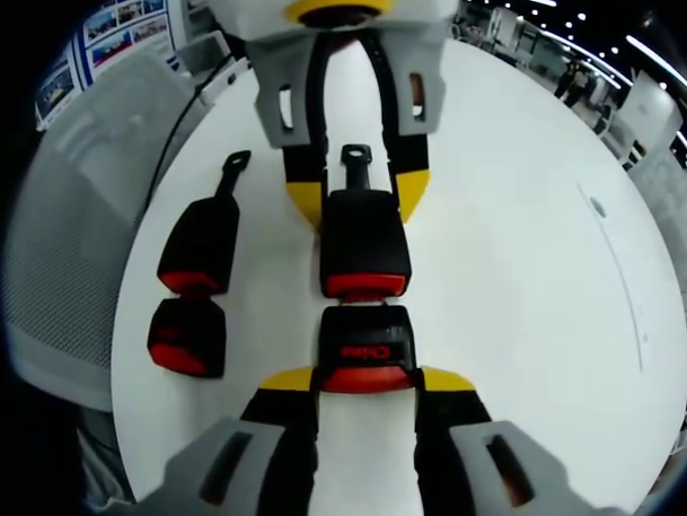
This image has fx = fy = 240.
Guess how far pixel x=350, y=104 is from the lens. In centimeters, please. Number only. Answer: 27.5
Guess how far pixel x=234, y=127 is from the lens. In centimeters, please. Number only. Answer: 25.8
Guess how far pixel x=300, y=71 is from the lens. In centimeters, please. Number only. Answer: 8.6
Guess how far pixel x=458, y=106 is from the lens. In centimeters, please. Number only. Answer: 29.3
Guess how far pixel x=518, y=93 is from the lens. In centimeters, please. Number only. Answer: 41.6
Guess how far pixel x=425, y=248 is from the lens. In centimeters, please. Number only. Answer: 16.6
